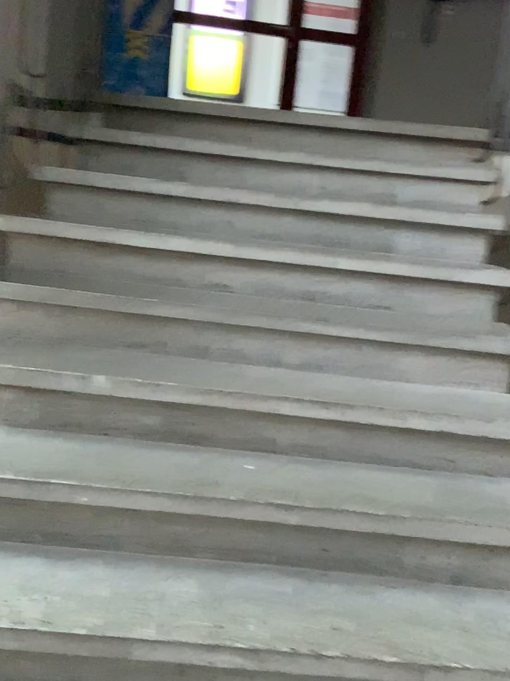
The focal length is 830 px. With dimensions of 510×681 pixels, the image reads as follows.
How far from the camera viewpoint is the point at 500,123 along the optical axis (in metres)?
3.43

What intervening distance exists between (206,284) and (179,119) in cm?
109

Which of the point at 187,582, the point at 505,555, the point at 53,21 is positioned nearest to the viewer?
the point at 187,582

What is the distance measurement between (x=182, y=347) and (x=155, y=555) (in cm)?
67

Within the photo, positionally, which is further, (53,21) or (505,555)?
(53,21)

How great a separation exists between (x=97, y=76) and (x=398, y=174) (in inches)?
94.7

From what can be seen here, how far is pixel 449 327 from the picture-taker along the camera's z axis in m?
2.36

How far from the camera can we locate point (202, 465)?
6.26ft

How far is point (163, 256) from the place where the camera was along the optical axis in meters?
2.64

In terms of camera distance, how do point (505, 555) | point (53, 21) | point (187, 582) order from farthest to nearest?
point (53, 21) → point (505, 555) → point (187, 582)

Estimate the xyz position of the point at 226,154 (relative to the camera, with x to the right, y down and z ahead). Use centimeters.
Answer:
(-11, -70, 318)

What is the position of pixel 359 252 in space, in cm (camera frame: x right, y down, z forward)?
(34, -28, 268)

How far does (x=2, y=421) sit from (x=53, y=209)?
3.44 ft

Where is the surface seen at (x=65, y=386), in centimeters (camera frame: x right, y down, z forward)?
(-46, 11, 204)

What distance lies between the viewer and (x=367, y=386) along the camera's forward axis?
2.10 metres

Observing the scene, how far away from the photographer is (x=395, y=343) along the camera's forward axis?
2333mm

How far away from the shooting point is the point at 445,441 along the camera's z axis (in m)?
2.06

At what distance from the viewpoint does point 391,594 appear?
1708mm

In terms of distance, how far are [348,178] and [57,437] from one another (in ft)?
5.29

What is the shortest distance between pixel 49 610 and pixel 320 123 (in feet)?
7.40

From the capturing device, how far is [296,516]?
5.80 feet

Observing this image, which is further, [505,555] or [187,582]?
[505,555]
